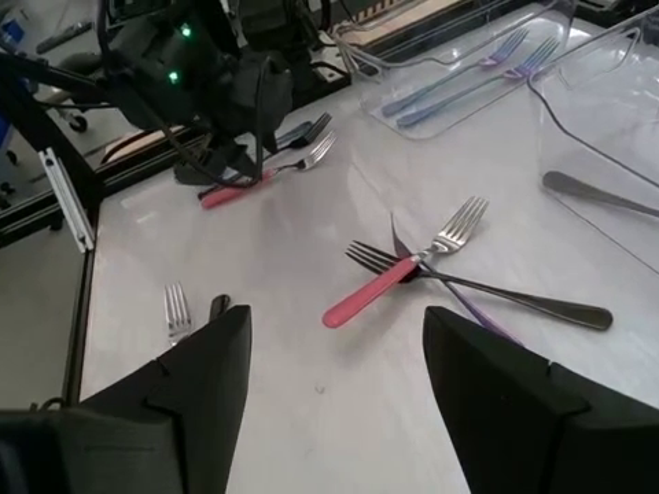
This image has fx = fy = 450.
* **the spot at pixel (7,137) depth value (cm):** 215.6
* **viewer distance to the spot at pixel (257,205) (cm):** 55.5
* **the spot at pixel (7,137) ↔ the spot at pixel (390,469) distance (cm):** 261.0
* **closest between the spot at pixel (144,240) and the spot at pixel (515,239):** spot at pixel (515,239)
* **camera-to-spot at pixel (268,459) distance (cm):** 33.8
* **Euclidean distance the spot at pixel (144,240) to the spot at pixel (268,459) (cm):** 34.9
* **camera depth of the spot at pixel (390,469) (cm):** 31.1
